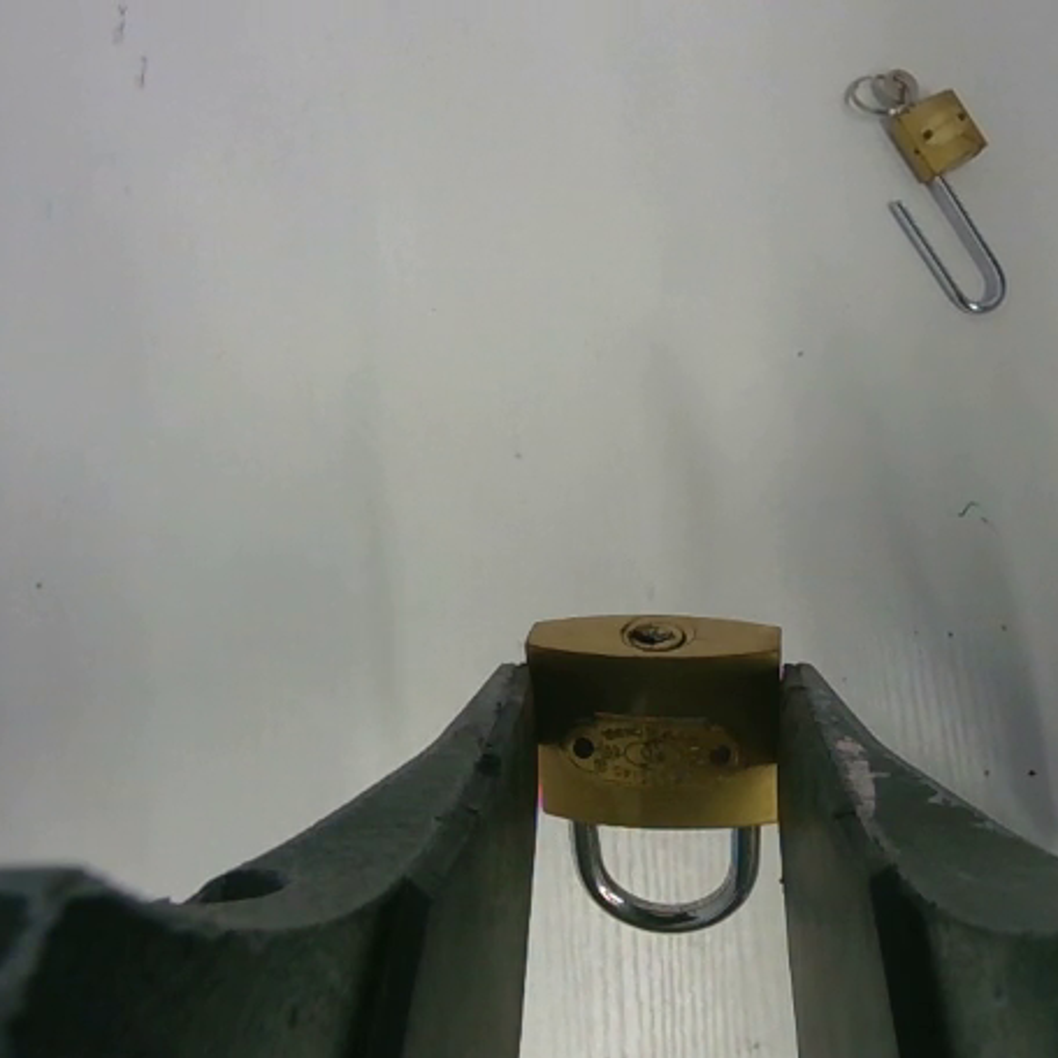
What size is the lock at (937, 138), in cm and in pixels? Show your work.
Real size ≈ 2.9 cm
Endpoints: (917, 101), (954, 168)
Size in pixels = √((954 - 917)² + (168 - 101)²) = 77 px
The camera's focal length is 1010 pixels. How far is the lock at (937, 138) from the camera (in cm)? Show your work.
Depth = focal length · real size / size in pixels = 1010 · 2.9 / 77 = 38.0 cm
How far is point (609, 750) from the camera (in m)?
0.14
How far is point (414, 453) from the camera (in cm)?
29.9
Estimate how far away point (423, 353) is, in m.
0.31
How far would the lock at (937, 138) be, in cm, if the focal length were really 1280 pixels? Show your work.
Depth = focal length · real size / size in pixels = 1280 · 2.9 / 77 = 48.2 cm
